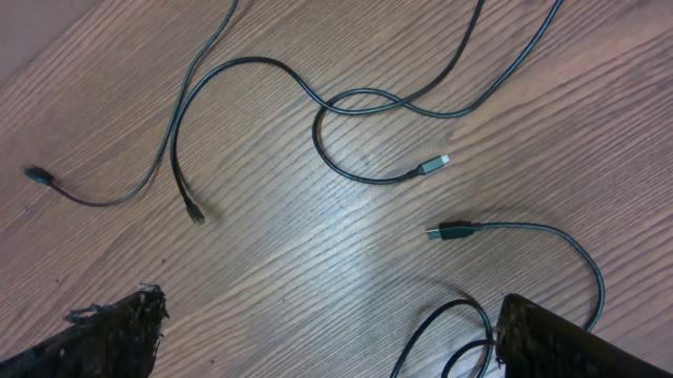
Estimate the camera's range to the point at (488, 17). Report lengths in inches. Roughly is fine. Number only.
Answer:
13
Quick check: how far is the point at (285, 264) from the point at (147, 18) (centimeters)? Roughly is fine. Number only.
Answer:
33
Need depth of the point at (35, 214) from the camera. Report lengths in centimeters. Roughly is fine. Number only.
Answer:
41
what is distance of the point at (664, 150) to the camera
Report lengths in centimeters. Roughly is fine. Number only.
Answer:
30
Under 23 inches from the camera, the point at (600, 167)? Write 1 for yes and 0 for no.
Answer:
1
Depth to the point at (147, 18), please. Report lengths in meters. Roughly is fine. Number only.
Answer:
0.40
